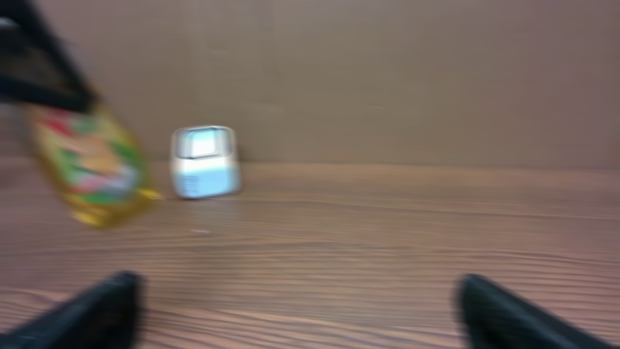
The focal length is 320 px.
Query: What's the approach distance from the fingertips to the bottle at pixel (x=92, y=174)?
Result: 12.8 centimeters
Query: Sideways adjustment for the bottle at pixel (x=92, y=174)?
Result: 15.3 centimeters to the left
